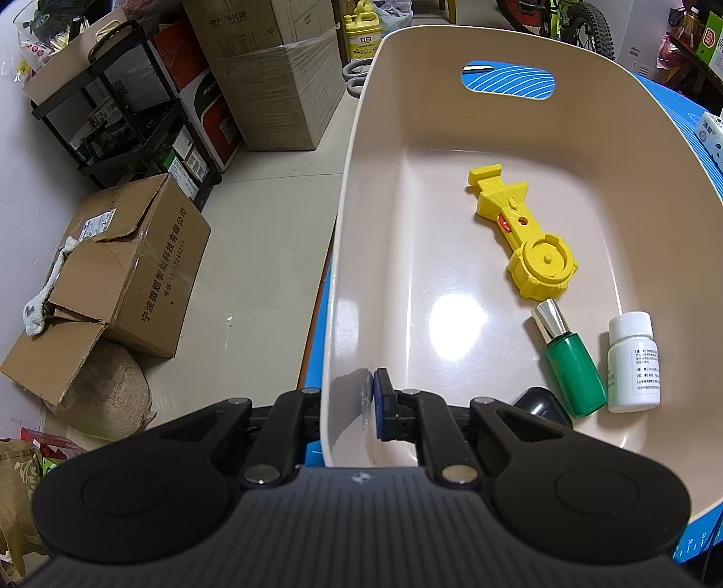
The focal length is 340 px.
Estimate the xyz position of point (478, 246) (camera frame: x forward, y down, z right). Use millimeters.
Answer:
(229, -34, 81)

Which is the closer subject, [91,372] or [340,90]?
[91,372]

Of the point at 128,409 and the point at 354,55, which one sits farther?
the point at 354,55

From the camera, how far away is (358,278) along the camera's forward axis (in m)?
0.129

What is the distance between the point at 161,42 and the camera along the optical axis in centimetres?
53.4

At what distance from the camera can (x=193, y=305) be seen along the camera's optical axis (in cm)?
76.0

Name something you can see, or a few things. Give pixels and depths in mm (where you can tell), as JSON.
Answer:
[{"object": "black shelf", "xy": [131, 118], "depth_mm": 590}, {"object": "silver cap", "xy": [552, 319], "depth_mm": 182}, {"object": "white pill bottle", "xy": [632, 361], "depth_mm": 147}, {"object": "beige bin", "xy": [337, 254]}]

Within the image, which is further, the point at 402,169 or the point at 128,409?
the point at 128,409

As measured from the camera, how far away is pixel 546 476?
0.052 metres

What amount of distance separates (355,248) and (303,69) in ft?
2.838

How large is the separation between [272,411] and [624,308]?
0.788 ft

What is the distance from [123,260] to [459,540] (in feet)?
2.412

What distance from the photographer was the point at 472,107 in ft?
0.791

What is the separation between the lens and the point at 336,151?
3.101ft

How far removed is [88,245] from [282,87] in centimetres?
63.2

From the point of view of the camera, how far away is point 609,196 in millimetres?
215

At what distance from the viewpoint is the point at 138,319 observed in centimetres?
57.9

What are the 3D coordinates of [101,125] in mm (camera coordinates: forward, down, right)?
(604, -452, -703)
